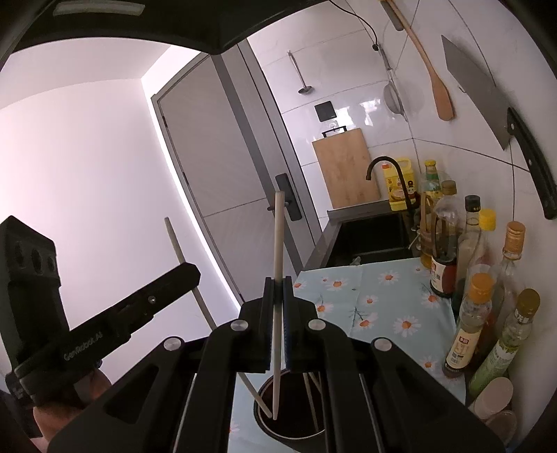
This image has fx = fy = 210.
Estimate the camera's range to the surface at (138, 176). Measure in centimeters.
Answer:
approx. 126.2 cm
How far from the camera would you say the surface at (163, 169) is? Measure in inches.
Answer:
approx. 56.5 in
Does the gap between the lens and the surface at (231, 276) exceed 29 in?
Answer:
yep
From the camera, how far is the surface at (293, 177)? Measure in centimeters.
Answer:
approx. 115.0 cm
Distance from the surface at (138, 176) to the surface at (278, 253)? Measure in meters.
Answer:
approx. 1.555 m
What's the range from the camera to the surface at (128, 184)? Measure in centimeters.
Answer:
approx. 119.3 cm
